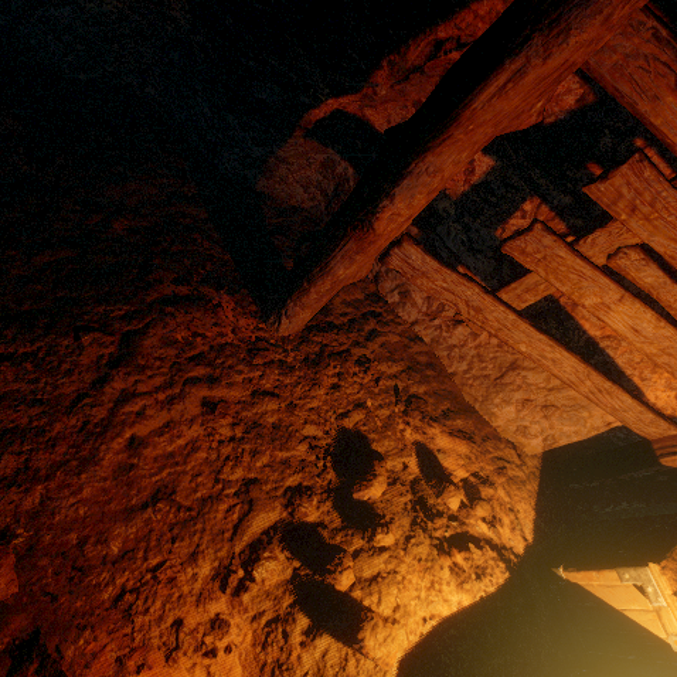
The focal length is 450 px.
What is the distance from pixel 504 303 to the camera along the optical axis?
9.90 ft

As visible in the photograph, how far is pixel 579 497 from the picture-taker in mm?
4197

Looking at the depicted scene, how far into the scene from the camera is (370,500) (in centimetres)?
309

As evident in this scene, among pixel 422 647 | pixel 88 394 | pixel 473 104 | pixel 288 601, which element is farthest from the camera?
pixel 422 647

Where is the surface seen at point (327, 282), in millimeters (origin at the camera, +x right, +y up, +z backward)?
(-75, 334, -2780)

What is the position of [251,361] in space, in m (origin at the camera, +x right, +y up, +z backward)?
(-0.61, -0.17, -3.09)

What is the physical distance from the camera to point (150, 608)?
2163 millimetres

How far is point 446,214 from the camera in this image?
338cm

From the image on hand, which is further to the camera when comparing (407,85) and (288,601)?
(407,85)

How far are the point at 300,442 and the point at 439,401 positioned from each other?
54.5 inches

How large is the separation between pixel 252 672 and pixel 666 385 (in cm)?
334

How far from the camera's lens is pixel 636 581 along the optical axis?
295 centimetres

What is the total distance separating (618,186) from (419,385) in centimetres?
202

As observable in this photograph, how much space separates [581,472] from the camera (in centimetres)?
409

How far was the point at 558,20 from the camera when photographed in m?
1.59

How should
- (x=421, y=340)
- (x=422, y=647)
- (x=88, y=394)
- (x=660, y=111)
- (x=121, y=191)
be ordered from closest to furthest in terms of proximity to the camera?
(x=660, y=111), (x=88, y=394), (x=422, y=647), (x=121, y=191), (x=421, y=340)

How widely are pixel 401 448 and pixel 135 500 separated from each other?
196 centimetres

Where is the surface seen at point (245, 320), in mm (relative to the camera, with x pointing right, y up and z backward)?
(-675, 122, -3217)

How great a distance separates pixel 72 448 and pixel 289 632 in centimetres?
155

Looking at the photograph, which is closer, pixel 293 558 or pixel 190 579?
pixel 190 579

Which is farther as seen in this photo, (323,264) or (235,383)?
(235,383)

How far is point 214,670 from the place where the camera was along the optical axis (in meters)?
2.20

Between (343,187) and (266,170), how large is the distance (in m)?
0.61
